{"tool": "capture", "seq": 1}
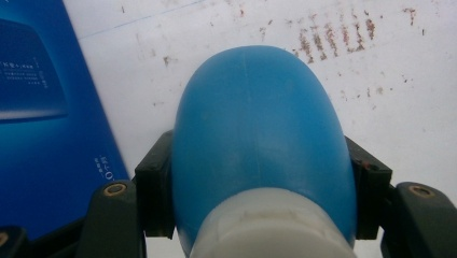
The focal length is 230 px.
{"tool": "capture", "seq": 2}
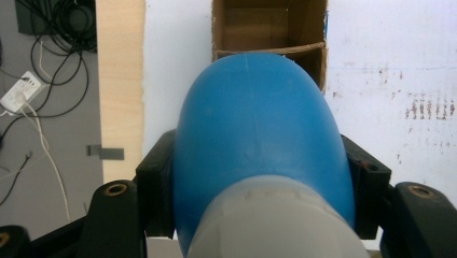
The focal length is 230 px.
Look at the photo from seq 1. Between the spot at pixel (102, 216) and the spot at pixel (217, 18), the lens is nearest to the spot at pixel (102, 216).
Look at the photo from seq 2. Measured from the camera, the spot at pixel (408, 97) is thirty-six centimetres away.
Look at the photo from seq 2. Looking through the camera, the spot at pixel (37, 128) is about one hundred sixteen centimetres away.
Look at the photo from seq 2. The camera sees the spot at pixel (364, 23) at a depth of thirty-five centimetres.
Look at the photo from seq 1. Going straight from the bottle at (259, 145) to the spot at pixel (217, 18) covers seventeen centimetres.
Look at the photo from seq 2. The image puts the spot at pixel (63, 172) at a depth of one hundred eighteen centimetres.
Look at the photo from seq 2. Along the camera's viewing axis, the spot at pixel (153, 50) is thirty-eight centimetres out.
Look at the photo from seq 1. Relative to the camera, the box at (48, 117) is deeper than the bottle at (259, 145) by nine centimetres.
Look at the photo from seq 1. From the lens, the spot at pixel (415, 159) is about twenty-two centimetres away.
